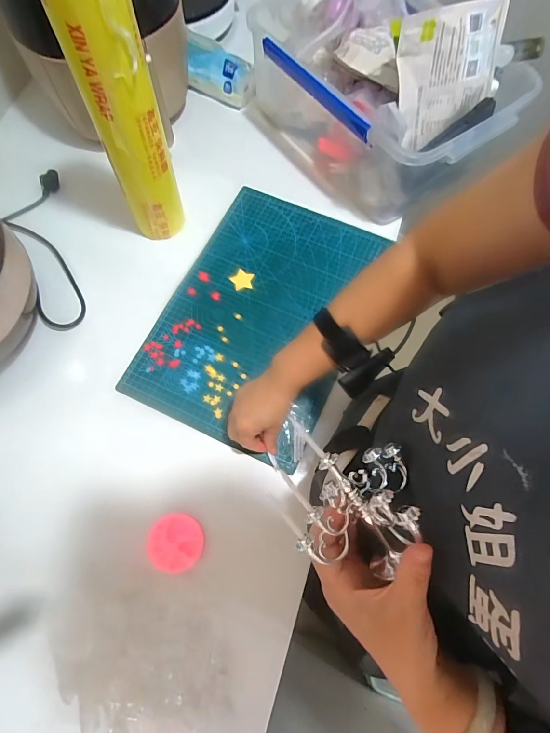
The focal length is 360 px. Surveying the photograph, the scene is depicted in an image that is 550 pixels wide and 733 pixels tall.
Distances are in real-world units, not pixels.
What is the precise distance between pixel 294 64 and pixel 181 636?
2.730ft

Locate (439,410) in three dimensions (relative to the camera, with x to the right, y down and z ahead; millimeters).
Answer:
(112, 34, 258)

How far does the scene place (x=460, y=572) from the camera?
22.9 cm

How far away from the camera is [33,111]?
2.522 feet

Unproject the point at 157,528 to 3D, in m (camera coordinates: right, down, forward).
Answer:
(-0.161, 0.223, 0.460)

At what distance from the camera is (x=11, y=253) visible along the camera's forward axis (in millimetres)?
497

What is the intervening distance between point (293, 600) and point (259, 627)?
0.054 meters

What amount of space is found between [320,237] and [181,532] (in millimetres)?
536

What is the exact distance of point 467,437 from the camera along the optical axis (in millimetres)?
234

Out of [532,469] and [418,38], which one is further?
[418,38]

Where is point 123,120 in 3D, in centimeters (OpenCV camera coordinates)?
(-19.7, -30.6, 47.2)

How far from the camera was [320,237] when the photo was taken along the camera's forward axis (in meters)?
0.672

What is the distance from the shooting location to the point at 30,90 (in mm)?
733

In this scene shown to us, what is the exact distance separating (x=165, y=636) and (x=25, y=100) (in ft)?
3.304

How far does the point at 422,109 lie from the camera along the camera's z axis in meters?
0.592

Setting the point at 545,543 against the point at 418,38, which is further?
the point at 418,38

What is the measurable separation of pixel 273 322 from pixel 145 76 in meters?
0.348

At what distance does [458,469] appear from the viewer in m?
0.238

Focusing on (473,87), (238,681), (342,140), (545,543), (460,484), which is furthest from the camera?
(342,140)

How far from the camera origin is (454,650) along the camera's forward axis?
0.954 ft

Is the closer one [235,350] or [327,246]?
[235,350]

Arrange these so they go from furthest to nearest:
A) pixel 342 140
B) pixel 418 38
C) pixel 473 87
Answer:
pixel 342 140 > pixel 473 87 > pixel 418 38

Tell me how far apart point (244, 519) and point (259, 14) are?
848 mm
